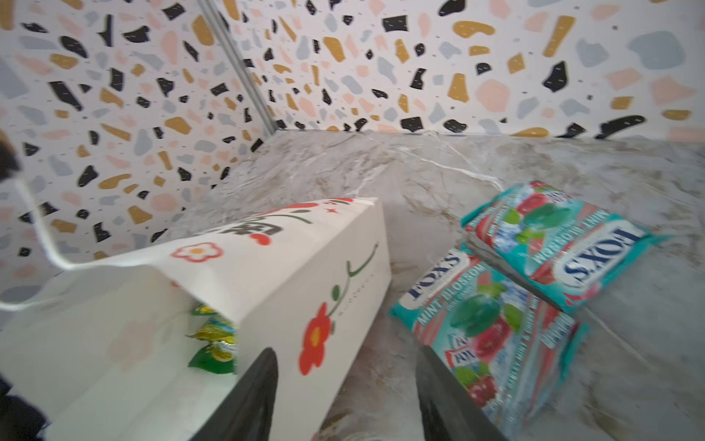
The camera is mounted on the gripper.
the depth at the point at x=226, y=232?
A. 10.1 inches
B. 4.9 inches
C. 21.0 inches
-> B
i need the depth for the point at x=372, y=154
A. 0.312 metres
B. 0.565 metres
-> B
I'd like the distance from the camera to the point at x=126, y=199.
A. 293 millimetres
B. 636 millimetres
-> B
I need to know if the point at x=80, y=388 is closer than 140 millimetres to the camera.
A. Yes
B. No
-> B
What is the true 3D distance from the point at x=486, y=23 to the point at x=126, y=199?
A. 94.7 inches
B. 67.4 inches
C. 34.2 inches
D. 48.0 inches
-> C
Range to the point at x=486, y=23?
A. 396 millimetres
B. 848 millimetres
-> A
